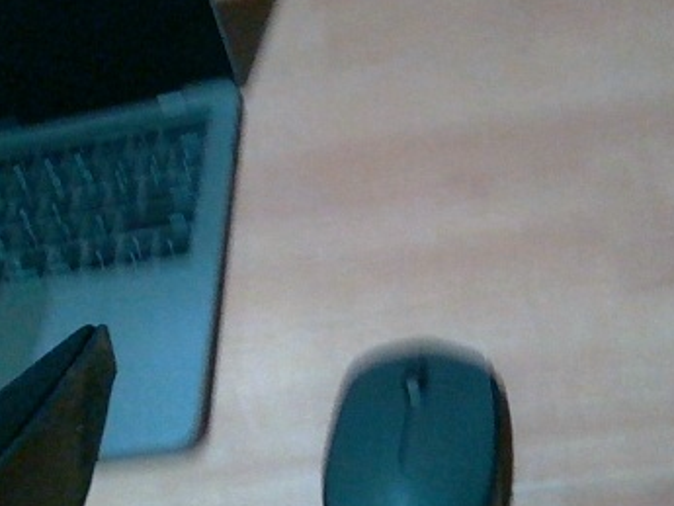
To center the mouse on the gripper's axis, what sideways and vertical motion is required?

Right by 1.5 centimeters; down by 13.1 centimeters

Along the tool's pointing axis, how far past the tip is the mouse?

9.3 centimeters

